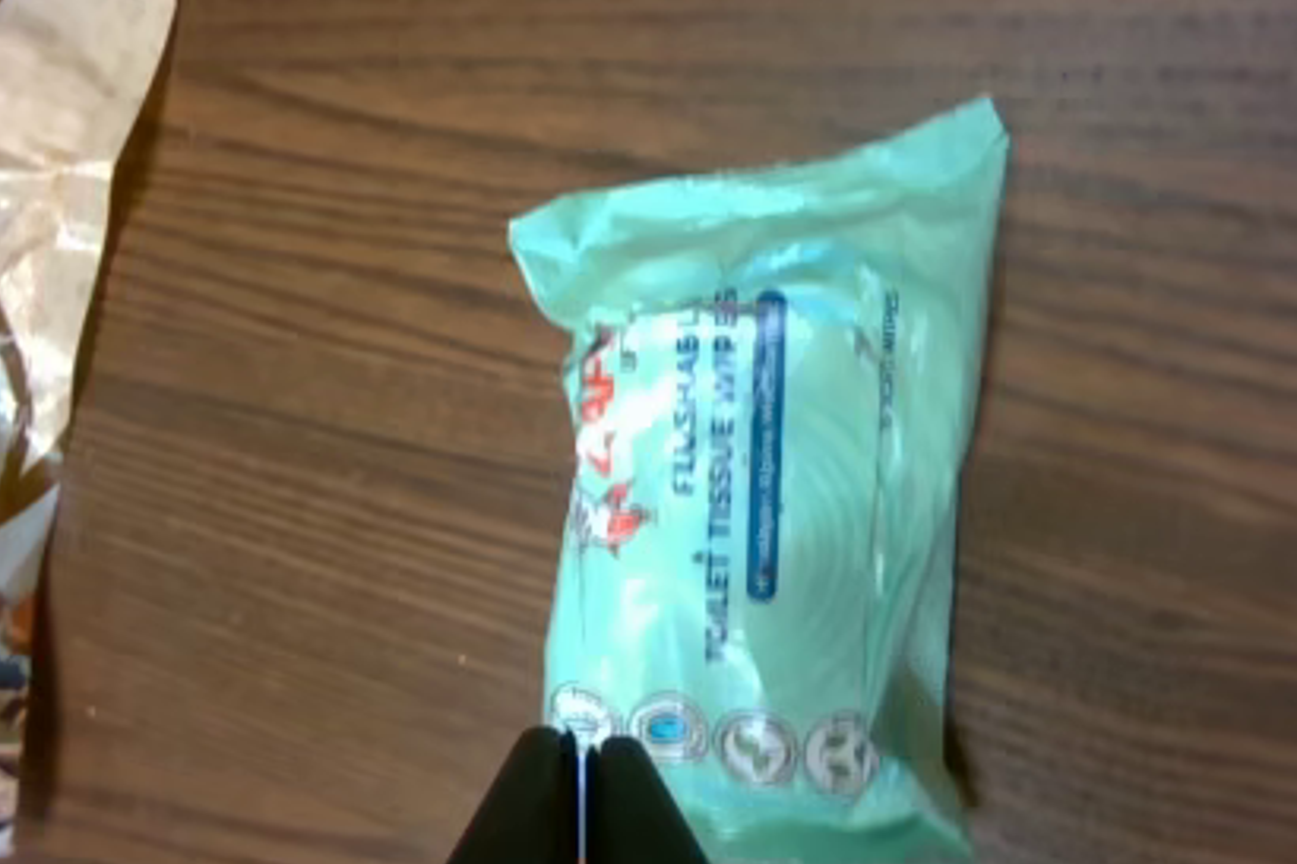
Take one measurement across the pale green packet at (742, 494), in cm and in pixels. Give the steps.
True size ≈ 11.6 cm
Opposite edges: (725, 860), (758, 171)
Apparent size = √((758 − 725)² + (860 − 171)²) = 690 px
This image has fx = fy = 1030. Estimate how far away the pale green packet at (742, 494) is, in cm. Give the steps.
Depth = focal length × true size / apparent size = 1030 × 11.6 / 690 = 17.3 cm
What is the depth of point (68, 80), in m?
0.224
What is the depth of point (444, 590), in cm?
21.7
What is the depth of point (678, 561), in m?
0.163
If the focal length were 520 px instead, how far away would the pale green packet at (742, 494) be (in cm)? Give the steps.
Depth = focal length × true size / apparent size = 520 × 11.6 / 690 = 8.7 cm
